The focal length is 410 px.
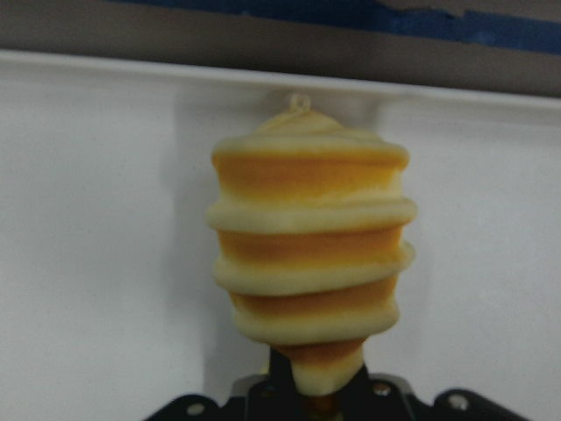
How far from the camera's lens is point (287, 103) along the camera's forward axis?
0.136 m

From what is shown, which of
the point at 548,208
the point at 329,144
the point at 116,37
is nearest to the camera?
the point at 329,144

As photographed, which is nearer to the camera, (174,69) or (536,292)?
(174,69)

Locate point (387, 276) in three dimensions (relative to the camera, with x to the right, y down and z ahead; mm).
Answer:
(30, 19, 115)

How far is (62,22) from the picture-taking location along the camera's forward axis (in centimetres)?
12.9

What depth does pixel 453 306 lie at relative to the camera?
0.162m

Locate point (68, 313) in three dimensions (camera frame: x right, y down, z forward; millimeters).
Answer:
(-82, 40, 157)

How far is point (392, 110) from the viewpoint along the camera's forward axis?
138 mm

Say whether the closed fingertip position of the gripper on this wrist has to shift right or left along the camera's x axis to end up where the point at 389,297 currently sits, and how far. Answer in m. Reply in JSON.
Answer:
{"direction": "right", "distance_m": 0.020}

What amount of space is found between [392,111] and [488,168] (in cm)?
4.2

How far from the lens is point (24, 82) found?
0.132 m

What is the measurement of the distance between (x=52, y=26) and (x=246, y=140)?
7.8 centimetres

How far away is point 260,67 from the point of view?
5.32 inches

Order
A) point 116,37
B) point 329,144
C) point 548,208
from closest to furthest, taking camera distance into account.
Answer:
point 329,144 → point 116,37 → point 548,208

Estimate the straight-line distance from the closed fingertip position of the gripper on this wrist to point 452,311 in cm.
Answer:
5.9

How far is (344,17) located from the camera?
0.132m

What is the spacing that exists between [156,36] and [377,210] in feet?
0.292

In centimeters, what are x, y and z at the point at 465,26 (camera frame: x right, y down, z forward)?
(6.0, -6.0, 13.4)

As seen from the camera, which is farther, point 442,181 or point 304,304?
point 442,181

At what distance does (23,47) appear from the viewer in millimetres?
130

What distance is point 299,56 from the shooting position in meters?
0.134

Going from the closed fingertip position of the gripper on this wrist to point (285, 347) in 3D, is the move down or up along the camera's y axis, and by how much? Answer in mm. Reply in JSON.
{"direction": "up", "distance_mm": 18}

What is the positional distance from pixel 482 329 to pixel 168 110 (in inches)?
5.82

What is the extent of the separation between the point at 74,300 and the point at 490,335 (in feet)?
0.544

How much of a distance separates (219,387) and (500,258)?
0.405 feet

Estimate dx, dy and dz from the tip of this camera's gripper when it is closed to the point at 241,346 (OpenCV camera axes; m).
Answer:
(-0.028, -0.003, 0.004)
